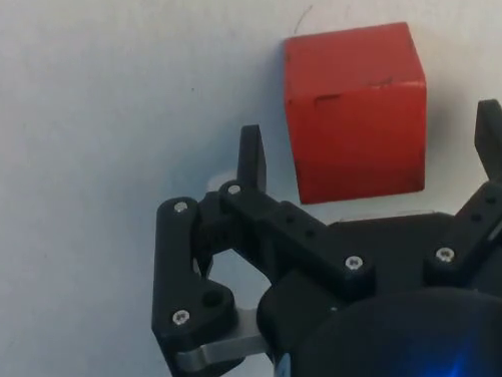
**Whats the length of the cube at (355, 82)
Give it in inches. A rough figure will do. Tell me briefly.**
My estimate is 3 in.

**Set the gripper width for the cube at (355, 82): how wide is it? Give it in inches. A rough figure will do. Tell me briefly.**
I'd put it at 2 in.

